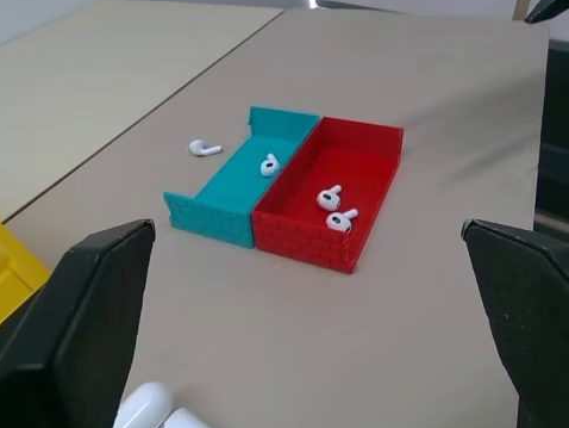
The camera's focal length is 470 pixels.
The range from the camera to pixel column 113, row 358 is 0.077 m.
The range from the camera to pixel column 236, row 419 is 0.240 m.
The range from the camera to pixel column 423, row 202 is 0.377 m.
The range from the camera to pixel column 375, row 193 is 0.378 m.
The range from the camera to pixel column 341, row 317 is 0.287 m.
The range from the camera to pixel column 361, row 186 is 0.385 m.
